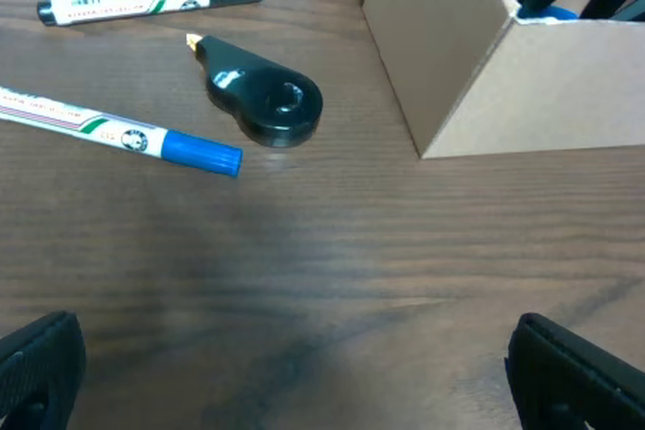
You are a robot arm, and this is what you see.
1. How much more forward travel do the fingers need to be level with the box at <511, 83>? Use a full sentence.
The box lies ahead of the gripper tips, along the gripper axis, by 13.6 cm.
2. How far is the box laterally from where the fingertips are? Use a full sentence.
For the fingers to line up with the box, the hand should shift 10.1 cm right.
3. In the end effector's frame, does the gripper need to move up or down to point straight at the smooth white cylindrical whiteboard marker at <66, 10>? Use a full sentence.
In the end effector's frame, the vertical direction toward the smooth white cylindrical whiteboard marker at <66, 10> is up.
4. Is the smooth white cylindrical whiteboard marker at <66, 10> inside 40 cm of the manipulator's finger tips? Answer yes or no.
Yes
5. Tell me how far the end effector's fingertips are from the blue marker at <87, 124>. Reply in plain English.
Distance from the fingertips to the blue marker at <87, 124>: 17.4 cm.
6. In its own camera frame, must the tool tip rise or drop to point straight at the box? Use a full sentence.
To be aimed dead at the box, I should move in my camera view up.
